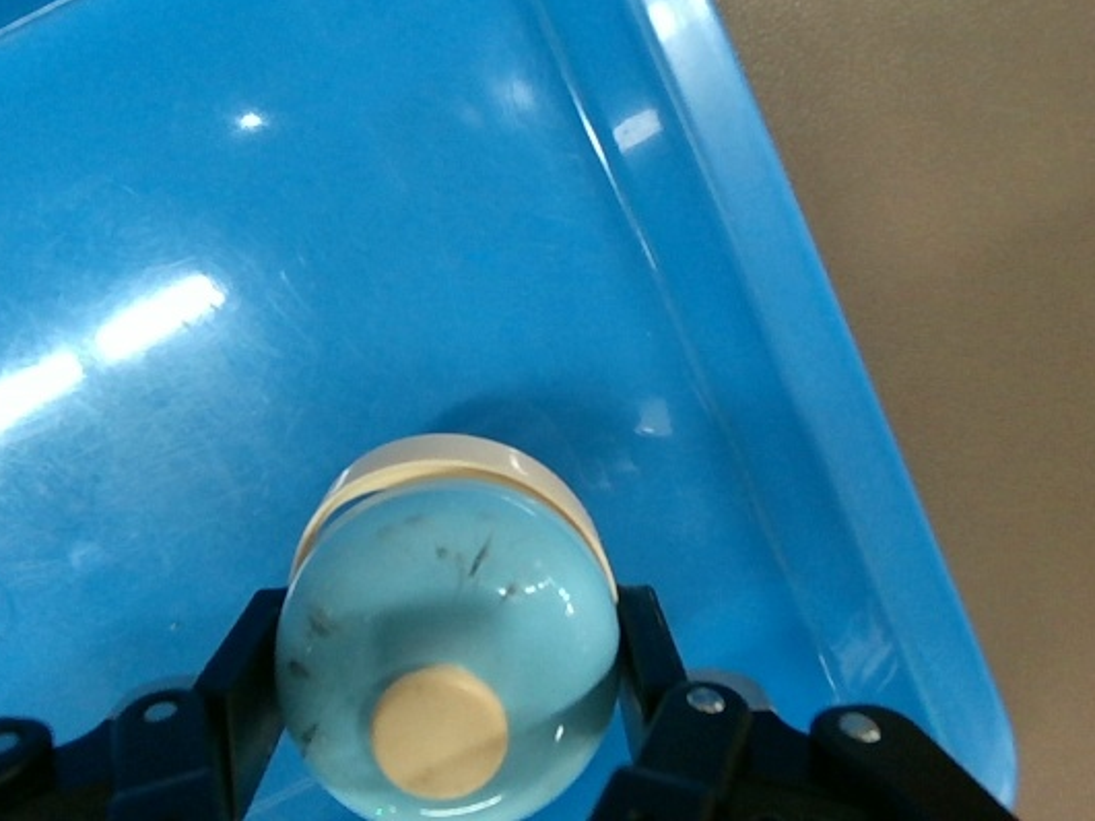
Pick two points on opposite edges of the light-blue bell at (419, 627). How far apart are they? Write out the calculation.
Physical span: about 5.4 cm
Edges: (279, 627), (619, 627)
Span in the image = 619 - 279 = 340 px
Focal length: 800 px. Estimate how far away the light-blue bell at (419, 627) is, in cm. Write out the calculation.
Distance = focal length * physical span / span in the image = 800 * 5.4 / 340 = 12.7 cm
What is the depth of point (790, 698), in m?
0.178
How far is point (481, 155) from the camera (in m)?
0.166
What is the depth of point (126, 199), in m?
0.169
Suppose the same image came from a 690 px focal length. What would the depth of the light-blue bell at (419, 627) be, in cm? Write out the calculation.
Distance = focal length * physical span / span in the image = 690 * 5.4 / 340 = 11.0 cm
